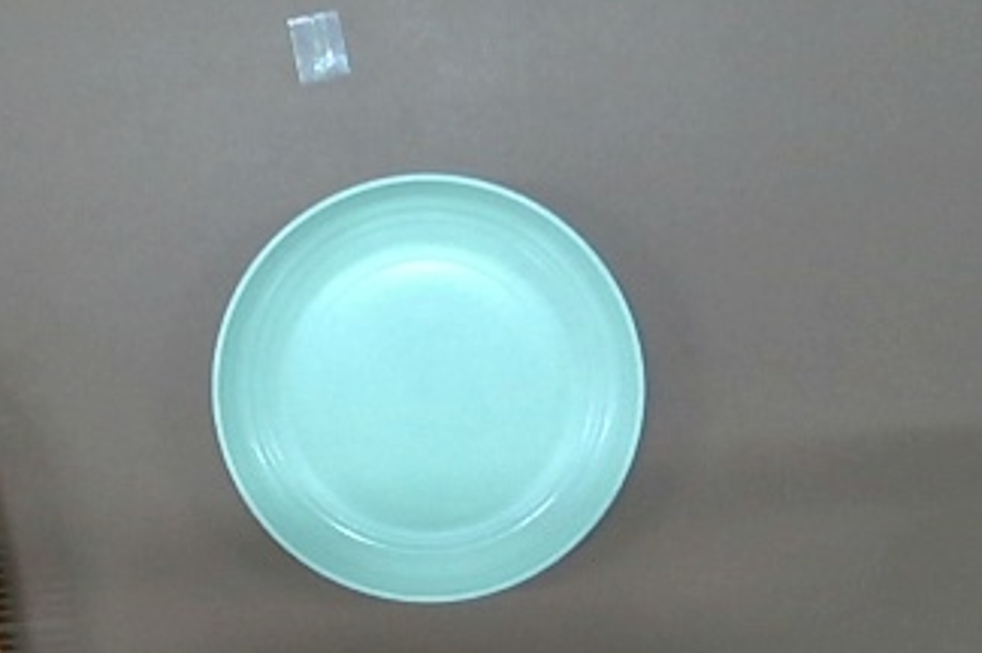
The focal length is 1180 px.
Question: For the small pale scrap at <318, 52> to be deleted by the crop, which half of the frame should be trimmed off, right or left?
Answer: left

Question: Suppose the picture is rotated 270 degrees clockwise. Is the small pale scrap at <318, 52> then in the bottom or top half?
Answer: bottom

